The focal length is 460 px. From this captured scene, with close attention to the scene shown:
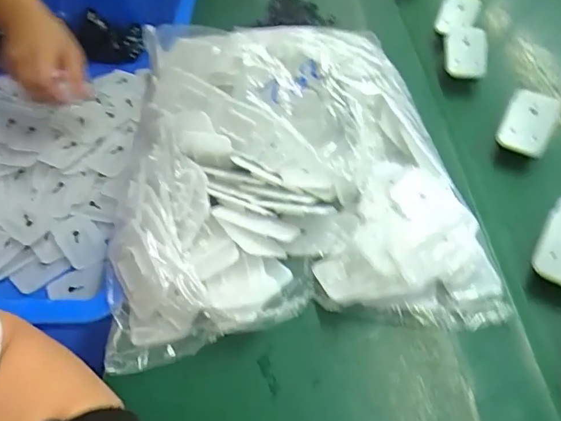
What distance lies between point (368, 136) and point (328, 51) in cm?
10.0

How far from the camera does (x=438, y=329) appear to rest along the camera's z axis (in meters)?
0.32

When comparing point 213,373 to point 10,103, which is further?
point 10,103

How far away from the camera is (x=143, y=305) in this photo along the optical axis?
33.4 centimetres

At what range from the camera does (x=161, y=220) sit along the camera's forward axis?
34.8 centimetres

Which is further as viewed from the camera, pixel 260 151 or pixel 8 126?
pixel 8 126

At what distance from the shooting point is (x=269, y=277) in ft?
1.13

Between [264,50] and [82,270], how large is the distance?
31.2 cm

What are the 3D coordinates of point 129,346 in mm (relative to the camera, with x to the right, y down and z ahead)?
(-107, 97, 328)

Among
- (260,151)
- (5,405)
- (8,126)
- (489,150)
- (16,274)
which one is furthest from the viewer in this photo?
(8,126)

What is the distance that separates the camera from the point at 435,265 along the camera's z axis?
33.1 cm

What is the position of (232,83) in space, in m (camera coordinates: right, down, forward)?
(-0.045, -0.119, 0.424)

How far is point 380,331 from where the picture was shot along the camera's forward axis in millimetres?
328

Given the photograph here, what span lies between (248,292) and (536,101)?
0.32 metres

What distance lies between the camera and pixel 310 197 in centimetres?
38.8

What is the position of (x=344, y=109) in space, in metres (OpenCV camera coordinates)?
(0.055, -0.088, 0.392)

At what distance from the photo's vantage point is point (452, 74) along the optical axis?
0.48m

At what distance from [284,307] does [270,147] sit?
0.472 feet

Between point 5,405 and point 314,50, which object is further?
point 314,50

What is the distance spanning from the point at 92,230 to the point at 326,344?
0.34m

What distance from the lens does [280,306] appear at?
1.071ft

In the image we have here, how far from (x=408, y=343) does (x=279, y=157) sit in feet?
0.60

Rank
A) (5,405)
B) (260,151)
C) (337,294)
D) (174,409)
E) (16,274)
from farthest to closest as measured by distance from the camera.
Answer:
1. (16,274)
2. (260,151)
3. (337,294)
4. (174,409)
5. (5,405)
